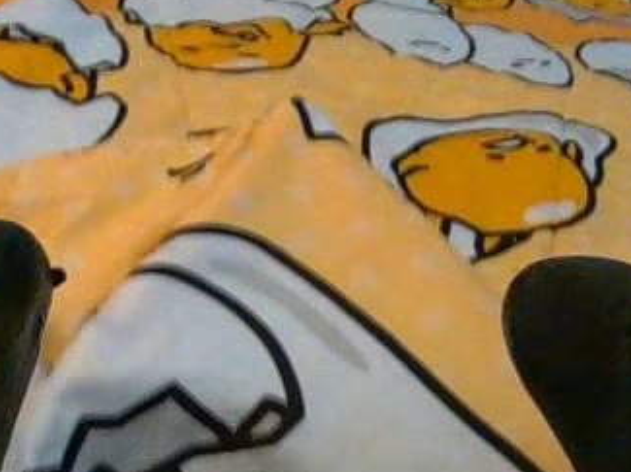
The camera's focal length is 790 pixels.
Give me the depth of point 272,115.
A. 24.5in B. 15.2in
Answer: B
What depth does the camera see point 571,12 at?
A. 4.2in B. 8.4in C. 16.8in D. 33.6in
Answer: D
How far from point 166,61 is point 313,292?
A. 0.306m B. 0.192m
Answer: A
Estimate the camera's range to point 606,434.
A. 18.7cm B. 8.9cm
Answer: B
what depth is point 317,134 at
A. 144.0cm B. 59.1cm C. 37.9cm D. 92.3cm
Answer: C
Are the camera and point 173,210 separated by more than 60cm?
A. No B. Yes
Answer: A
